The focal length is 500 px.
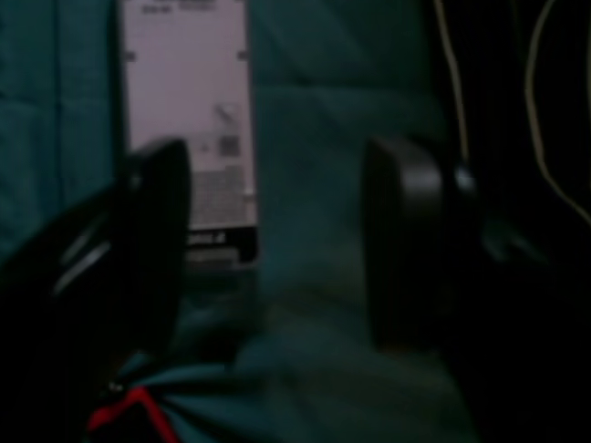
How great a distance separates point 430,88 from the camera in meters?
0.22

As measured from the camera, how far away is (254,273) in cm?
20.2

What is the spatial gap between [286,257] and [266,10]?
0.343 feet

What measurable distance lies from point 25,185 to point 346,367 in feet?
0.47

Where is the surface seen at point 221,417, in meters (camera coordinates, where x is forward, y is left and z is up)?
(0.198, 0.030, -0.078)

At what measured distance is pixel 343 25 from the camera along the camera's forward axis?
216 mm

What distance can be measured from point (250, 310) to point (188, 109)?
0.08 meters

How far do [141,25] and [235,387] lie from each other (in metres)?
0.14

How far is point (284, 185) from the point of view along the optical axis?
0.21 metres

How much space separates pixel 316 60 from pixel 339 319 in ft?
0.36

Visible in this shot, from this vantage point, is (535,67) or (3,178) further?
(535,67)

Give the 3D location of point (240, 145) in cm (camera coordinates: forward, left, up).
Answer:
(18.8, 2.1, 2.9)

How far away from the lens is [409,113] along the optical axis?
0.22 m

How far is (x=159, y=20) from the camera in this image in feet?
0.60

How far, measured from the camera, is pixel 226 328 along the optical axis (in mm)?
200

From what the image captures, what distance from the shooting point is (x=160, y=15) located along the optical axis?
0.18m

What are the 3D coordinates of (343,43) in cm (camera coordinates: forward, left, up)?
(21.6, -2.1, 7.8)

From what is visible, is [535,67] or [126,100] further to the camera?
[535,67]

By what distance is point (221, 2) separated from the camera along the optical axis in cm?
18.7
